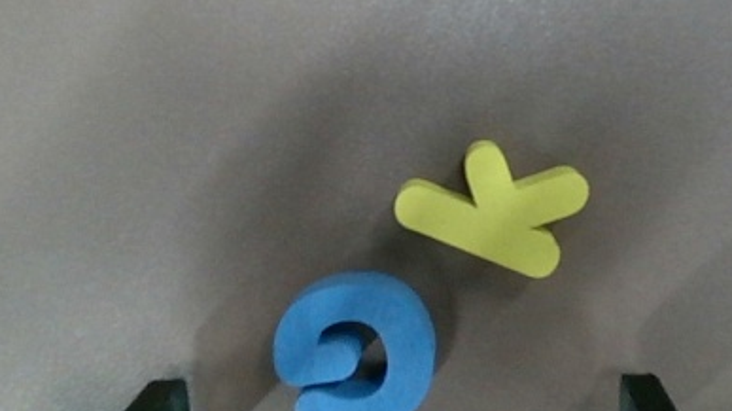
Is the gripper more to the left than the yellow letter seen at (496, 205) is? Yes.
How big a vertical shift, in the gripper frame, aims the gripper at the yellow letter seen at (496, 205)? Round it. 5 cm up.
Up or down in the image to point at the blue letter seen at (352, 353)? Up.
What left-right shift would put the TCP in line with the blue letter seen at (352, 353)? Round it. 1 cm left.
From where this photo was taken, how far away is the yellow letter seen at (496, 205)? Round it. 14 cm.
